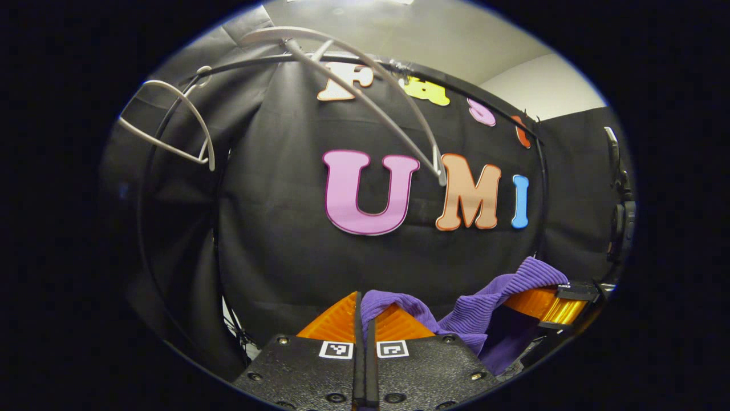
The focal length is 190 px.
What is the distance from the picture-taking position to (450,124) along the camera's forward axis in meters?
0.592

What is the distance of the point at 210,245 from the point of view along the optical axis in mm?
407

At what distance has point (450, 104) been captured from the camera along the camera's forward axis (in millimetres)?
611

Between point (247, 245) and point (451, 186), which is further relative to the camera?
point (451, 186)

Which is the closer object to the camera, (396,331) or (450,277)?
(396,331)

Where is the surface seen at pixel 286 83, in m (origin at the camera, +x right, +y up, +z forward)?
(-0.317, 0.575, 0.522)

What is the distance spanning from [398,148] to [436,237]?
348 mm

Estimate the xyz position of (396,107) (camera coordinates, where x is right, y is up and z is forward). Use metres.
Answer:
(0.121, 0.421, 0.569)

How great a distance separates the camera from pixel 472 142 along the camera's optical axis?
0.589m

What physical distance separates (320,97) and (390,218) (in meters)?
0.558

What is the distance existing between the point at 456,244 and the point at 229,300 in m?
0.801

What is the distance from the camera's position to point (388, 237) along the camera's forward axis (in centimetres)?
53.4

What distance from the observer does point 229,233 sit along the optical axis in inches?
17.17

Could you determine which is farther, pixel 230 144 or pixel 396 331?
pixel 230 144

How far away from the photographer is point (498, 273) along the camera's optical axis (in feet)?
1.909

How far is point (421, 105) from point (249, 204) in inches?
28.61

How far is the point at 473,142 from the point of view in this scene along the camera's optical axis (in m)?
0.589
